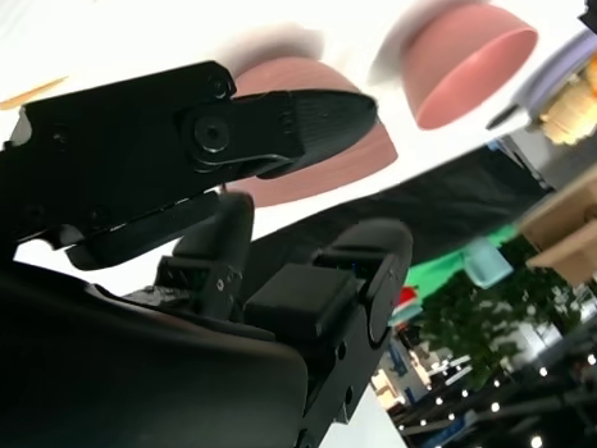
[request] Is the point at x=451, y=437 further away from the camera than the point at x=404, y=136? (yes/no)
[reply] Yes
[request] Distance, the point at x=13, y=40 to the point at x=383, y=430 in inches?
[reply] 95.1
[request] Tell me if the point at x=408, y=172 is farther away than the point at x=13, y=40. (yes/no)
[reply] Yes
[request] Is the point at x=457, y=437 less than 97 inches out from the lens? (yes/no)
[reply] No
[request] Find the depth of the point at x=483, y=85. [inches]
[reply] 17.9
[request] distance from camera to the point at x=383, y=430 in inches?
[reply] 92.1
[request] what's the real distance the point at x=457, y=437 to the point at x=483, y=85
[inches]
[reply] 206.5
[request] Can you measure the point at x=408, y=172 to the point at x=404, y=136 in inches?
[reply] 5.8
